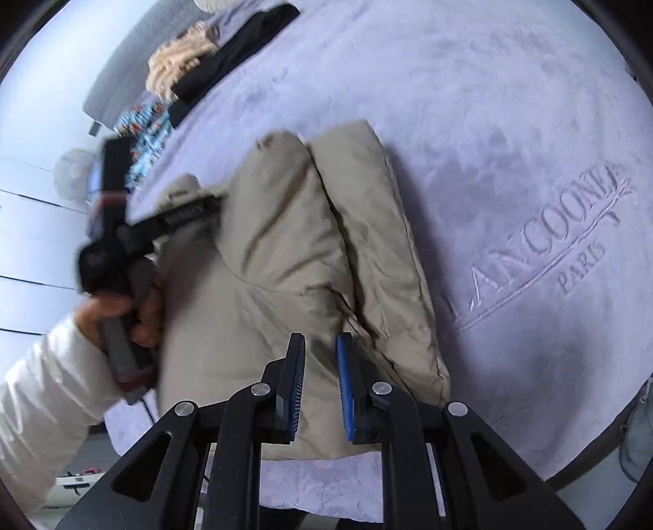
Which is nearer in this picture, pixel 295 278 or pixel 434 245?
pixel 295 278

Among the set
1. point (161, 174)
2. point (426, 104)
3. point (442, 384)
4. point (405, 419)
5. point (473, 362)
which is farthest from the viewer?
point (161, 174)

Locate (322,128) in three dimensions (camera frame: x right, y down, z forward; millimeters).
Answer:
(2, -187, 274)

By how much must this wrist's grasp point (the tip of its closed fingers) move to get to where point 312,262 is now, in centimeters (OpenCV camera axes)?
(-0.6, -4.6, 2.2)

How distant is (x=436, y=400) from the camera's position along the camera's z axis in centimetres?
12.3

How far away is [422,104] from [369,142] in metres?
0.12

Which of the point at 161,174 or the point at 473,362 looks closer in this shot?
the point at 473,362

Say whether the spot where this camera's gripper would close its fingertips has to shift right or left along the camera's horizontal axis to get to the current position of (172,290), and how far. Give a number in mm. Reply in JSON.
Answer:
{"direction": "left", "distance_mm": 129}

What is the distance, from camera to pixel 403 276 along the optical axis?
0.14 meters

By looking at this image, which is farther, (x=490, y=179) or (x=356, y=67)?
(x=356, y=67)

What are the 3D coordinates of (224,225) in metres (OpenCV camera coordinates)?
(-0.076, -0.042, 0.185)

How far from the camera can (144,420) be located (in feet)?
1.30

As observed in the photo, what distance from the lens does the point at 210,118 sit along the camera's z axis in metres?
0.46

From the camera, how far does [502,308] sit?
141 millimetres

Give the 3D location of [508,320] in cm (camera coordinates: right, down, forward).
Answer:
(13.0, 2.9, 13.7)

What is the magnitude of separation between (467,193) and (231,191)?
192 mm

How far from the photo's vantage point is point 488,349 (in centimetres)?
14.1

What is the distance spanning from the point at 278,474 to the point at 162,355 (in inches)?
6.40

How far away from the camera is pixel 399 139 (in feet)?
0.71

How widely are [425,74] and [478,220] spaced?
21.4cm

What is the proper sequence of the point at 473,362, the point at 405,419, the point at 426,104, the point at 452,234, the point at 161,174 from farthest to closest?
the point at 161,174, the point at 426,104, the point at 452,234, the point at 473,362, the point at 405,419

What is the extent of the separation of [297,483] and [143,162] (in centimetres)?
90.4

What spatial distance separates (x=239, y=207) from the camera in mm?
172

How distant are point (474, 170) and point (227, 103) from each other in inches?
20.48

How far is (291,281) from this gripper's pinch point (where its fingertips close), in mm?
45

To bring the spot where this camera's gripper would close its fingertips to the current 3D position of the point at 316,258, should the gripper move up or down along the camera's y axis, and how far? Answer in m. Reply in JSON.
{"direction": "up", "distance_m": 0.048}

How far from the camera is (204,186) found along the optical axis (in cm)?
40.1
